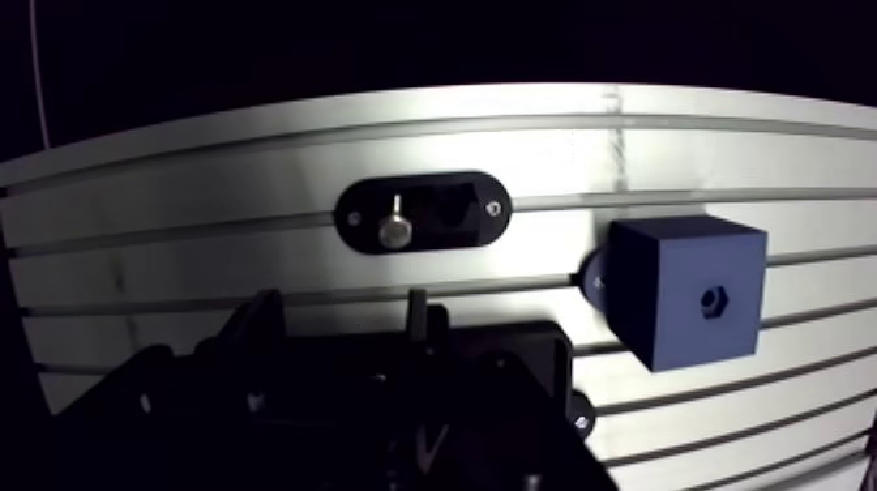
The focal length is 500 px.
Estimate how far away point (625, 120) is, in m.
0.296
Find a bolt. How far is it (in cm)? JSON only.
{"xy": [495, 208], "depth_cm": 29.1}
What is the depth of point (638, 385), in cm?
33.1
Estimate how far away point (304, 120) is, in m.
0.286
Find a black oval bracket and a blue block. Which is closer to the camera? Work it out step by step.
Black oval bracket: at (431, 212), depth ≈ 28.5 cm
Blue block: at (687, 261), depth ≈ 23.8 cm
Compare the depths: 23.8 < 28.5
Closer to the camera: blue block
